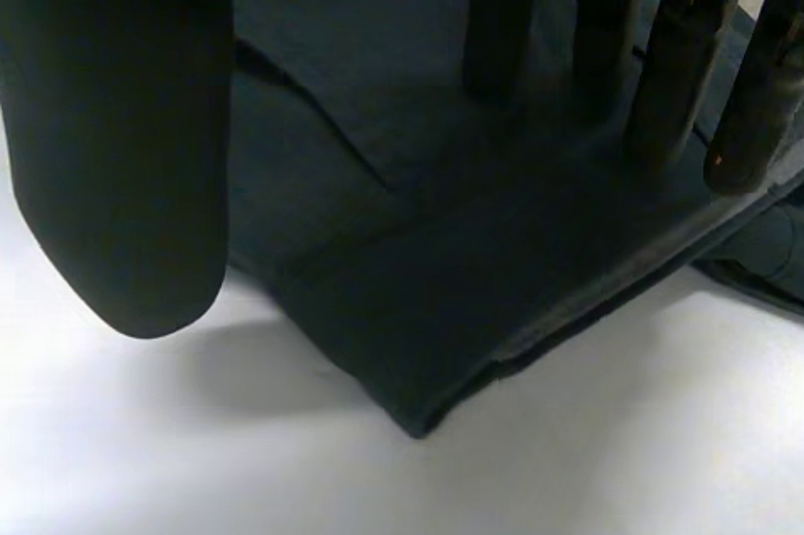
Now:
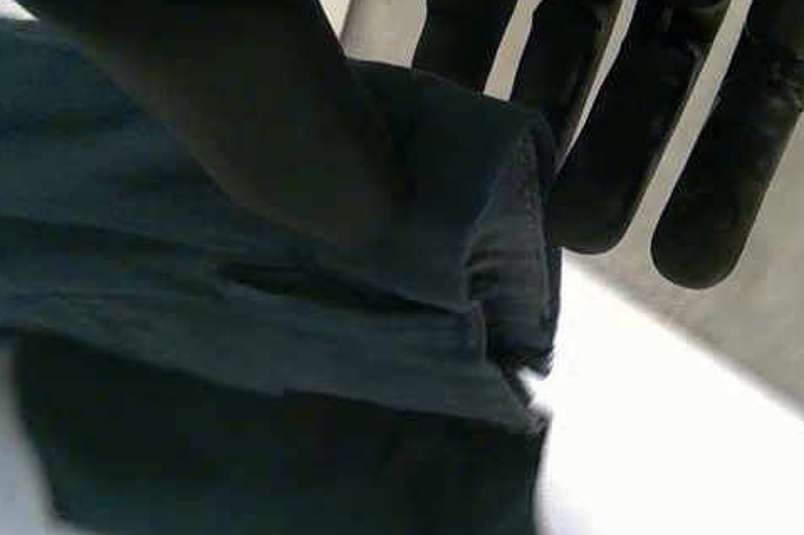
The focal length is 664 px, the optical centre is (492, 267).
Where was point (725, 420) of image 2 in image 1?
out of view
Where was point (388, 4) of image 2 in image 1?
out of view
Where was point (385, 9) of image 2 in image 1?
out of view
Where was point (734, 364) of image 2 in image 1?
out of view
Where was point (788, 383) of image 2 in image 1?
out of view
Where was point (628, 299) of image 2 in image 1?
out of view
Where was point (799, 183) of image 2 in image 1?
out of view
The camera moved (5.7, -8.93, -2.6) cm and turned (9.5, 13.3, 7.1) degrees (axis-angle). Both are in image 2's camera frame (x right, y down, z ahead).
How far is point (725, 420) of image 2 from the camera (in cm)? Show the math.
In image 1: out of view, so can't triangulate
Estimated depth ≈ 50.0 cm
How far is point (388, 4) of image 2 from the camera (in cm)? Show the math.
In image 1: out of view, so can't triangulate
Estimated depth ≈ 84.9 cm
